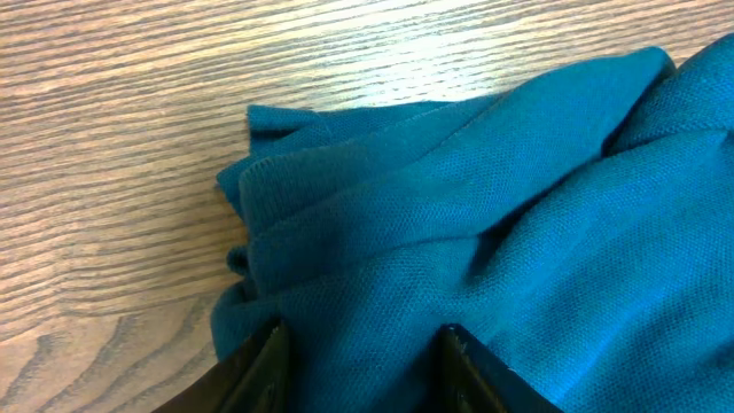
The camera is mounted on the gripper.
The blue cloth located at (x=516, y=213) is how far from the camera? 11.3 centimetres
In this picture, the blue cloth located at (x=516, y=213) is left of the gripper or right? Right
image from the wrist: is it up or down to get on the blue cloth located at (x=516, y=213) Up
